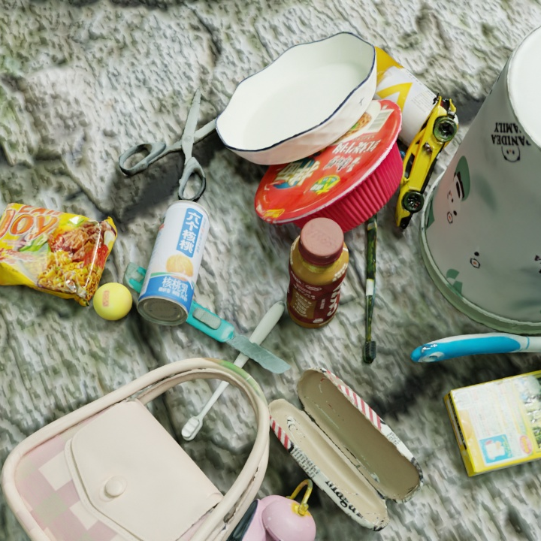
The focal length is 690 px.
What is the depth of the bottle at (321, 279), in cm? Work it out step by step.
Opposite edges: (326, 217), (307, 328)
Physical size across the view ≈ 11.2 cm
Size in pixels = √((326 − 307)² + (328 − 217)²) = 113 px
Distance from the camera = focal length × physical size / size in pixels = 690 × 11.2 / 113 = 68.4 cm
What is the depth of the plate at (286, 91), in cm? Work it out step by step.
Opposite edges: (226, 146), (373, 45)
Physical size across the view ≈ 20.7 cm
Size in pixels = √((373 − 226)² + (146 − 45)²) = 178 px
Distance from the camera = focal length × physical size / size in pixels = 690 × 20.7 / 178 = 80.2 cm
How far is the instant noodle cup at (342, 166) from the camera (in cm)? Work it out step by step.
Opposite edges: (255, 212), (401, 117)
Physical size across the view ≈ 19.2 cm
Size in pixels = √((401 − 255)² + (212 − 117)²) = 174 px
Distance from the camera = focal length × physical size / size in pixels = 690 × 19.2 / 174 = 76.1 cm
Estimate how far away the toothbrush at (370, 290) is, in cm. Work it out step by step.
Opposite edges: (370, 217), (368, 363)
Physical size across the view ≈ 16.5 cm
Size in pixels = √((370 − 368)² + (363 − 217)²) = 146 px
Distance from the camera = focal length × physical size / size in pixels = 690 × 16.5 / 146 = 78.0 cm
